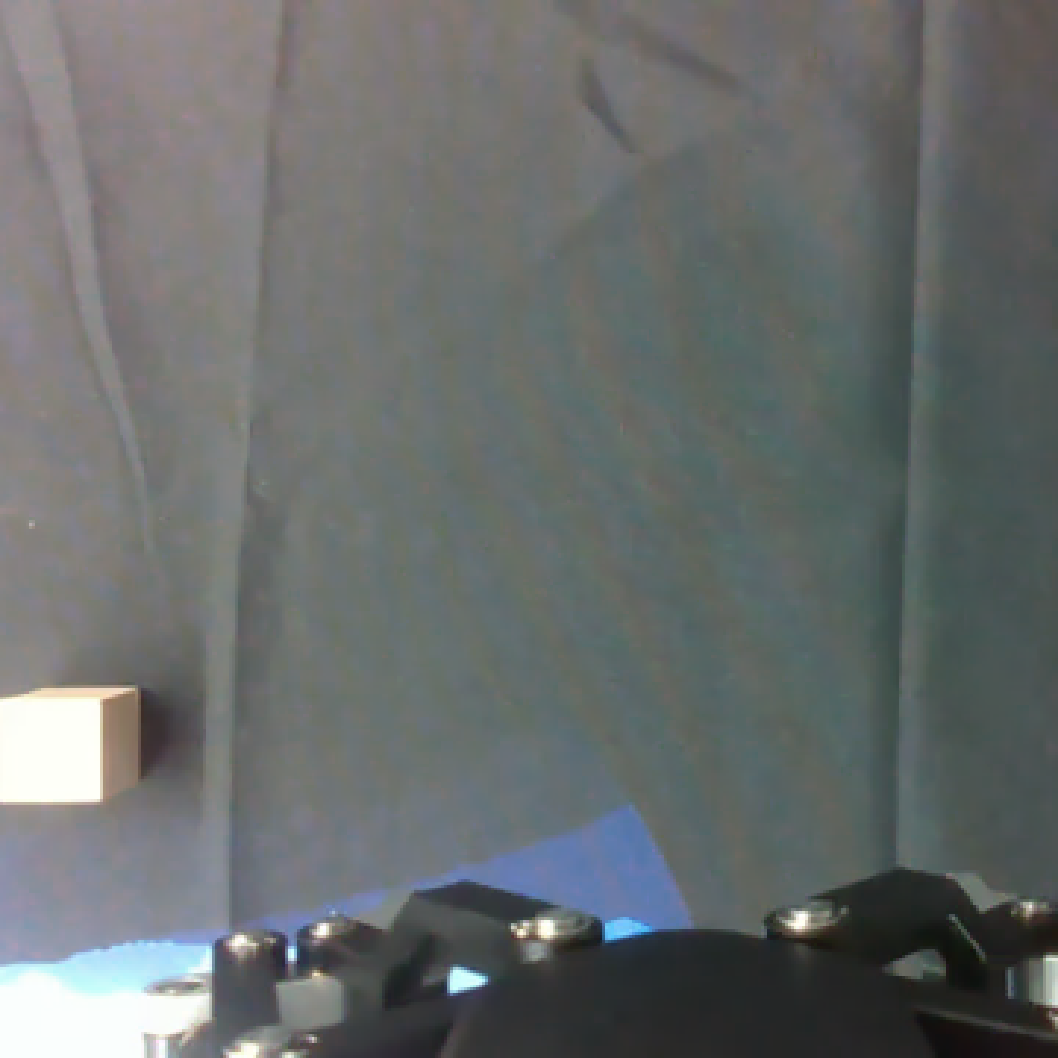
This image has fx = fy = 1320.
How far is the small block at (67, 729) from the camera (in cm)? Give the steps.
Real size ≈ 3.3 cm
Opposite edges: (67, 689), (67, 803)
Size in pixels = 803 − 689 = 114 px
Depth = focal length × real size ÷ size in pixels = 1320 × 3.3 ÷ 114 = 38.2 cm
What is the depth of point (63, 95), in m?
0.408
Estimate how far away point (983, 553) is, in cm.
41.4
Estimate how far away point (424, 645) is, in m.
0.411
